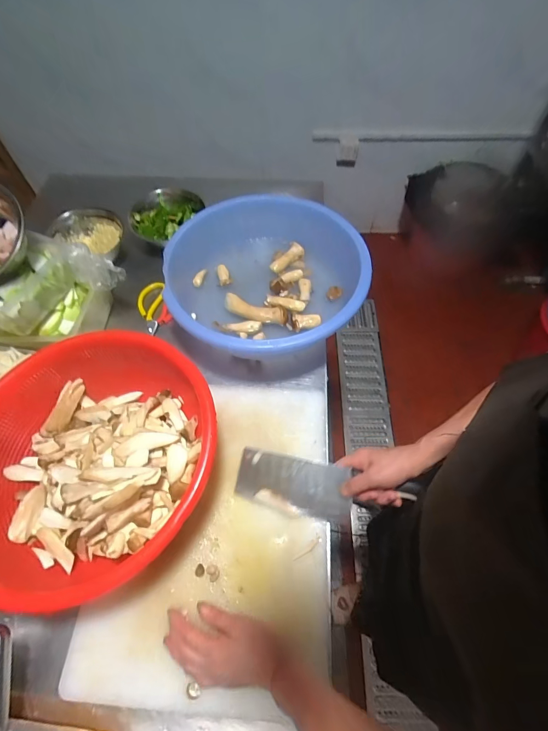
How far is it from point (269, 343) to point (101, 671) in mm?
483

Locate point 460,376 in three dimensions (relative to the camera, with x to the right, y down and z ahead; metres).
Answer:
(0.829, 0.047, 1.588)

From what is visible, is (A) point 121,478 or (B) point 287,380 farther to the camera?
(B) point 287,380

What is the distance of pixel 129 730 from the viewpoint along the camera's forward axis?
0.438 meters

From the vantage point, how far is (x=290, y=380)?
0.668 meters

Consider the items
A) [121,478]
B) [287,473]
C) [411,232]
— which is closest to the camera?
[121,478]

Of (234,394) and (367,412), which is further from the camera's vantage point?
(367,412)

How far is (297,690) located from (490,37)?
1488mm

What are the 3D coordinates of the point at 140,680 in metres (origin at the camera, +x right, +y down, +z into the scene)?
(-0.166, 0.393, 0.445)

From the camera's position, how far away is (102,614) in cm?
48.0

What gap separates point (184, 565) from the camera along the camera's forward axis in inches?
20.15

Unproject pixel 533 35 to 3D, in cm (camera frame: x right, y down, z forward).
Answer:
(73.4, -93.4, 101.1)

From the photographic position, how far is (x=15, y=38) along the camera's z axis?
833mm

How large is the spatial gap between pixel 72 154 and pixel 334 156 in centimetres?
94.0

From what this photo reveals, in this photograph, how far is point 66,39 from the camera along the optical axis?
2.551ft

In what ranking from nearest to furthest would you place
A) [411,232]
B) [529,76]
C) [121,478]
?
[121,478] → [529,76] → [411,232]

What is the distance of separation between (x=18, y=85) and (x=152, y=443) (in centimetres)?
114.7

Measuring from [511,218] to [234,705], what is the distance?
180.1cm

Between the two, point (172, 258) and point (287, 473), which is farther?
point (172, 258)

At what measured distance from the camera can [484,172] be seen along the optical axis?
135.7cm

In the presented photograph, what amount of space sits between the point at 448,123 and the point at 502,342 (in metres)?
0.932

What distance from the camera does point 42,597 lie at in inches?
15.45

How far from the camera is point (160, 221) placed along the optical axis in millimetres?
766
